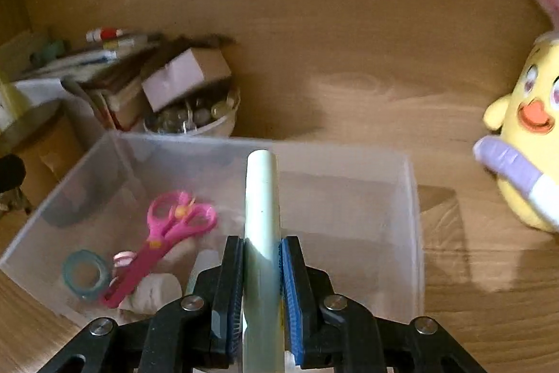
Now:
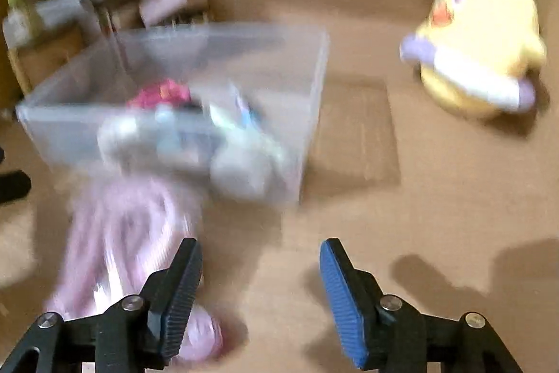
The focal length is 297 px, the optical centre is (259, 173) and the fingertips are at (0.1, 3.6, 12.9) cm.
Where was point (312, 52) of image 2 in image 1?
[393, 182]
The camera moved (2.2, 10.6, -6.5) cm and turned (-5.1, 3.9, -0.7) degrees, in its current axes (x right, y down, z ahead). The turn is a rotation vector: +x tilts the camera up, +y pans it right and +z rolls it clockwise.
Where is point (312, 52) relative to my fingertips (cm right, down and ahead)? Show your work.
Same point in image 1: (393, 182)
Lens distortion: too large to triangulate
Estimated depth ≈ 27.0 cm
Right of the camera ≈ 5.2 cm
Down from the camera ≈ -11.8 cm
From the fingertips = (right, down, depth) - fingertips = (5.2, -11.8, 27.0) - (0.1, 3.6, 12.9) = (5.1, -15.4, 14.1) cm
Between the fingers? no
